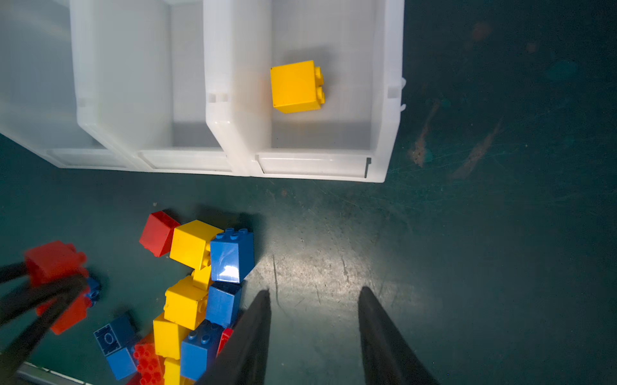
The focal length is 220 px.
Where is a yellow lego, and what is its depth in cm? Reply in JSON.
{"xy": [193, 235], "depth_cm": 22.1}
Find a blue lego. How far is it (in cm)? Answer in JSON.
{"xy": [232, 253], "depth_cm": 21.3}
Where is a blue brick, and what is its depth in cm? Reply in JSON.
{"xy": [223, 293], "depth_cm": 23.7}
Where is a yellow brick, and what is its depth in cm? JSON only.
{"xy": [170, 333], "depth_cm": 23.7}
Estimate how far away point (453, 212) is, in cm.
19.9
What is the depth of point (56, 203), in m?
0.294
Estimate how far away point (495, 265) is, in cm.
19.5
